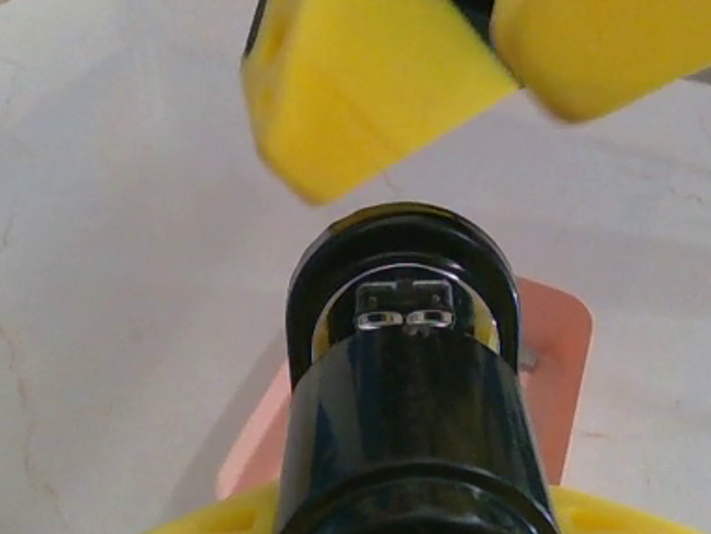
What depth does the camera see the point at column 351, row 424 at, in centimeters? 7.5 centimetres.
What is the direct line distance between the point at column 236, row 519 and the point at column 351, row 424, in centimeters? 2.0 centimetres.
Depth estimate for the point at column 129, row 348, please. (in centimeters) 39.8 centimetres.
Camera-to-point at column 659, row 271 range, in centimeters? 45.9 centimetres.
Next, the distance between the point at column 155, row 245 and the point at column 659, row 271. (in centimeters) 31.8 centimetres.
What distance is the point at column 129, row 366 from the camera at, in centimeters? 38.9 centimetres.
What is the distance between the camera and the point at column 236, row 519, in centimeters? 8.4 centimetres.
